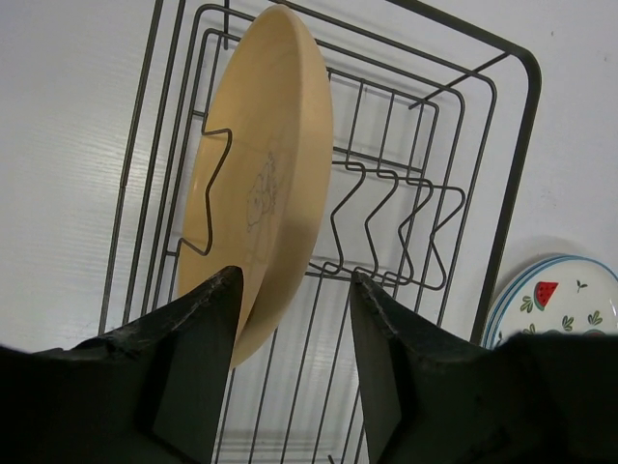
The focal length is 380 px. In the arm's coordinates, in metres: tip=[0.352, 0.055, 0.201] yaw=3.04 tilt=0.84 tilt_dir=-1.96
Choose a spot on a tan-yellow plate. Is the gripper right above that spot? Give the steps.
Tan-yellow plate: pixel (294, 171)
Going straight down, the gripper lands at: (293, 278)
Offset right in the picture ≈ -0.003 m
Offset up in the picture ≈ 0.040 m
Picture right, in the arm's axes = (cos(yaw), sin(yaw)) = (cos(3.04), sin(3.04)) = (-0.995, 0.101)
Picture up, in the arm's axes = (-sin(yaw), cos(yaw)) = (-0.101, -0.995)
Move = offset right × picture right + offset up × picture up = -0.003 × (-0.995, 0.101) + 0.040 × (-0.101, -0.995) = (-0.001, -0.040) m
New position = tip + move = (0.352, 0.055) + (-0.001, -0.040) = (0.351, 0.015) m
Distance to move = √((-0.001)² + (-0.040)²) = 0.040 m
Lined up (within 0.02 m)? 0.040 ≥ 0.02, so no
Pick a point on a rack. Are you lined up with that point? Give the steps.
Rack: pixel (435, 217)
Going straight down, the gripper lands at: (293, 278)
Offset right in the picture ≈ 0.192 m
Offset up in the picture ≈ 0.014 m
Picture right, in the arm's axes = (cos(yaw), sin(yaw)) = (cos(3.04), sin(3.04)) = (-0.995, 0.101)
Picture up, in the arm's axes = (-sin(yaw), cos(yaw)) = (-0.101, -0.995)
Move = offset right × picture right + offset up × picture up = 0.192 × (-0.995, 0.101) + 0.014 × (-0.101, -0.995) = (-0.192, 0.005) m
New position = tip + move = (0.352, 0.055) + (-0.192, 0.005) = (0.160, 0.060) m
Distance to move = √((-0.192)² + 0.005²) = 0.192 m
Lined up (within 0.02 m)? 0.192 ≥ 0.02, so no
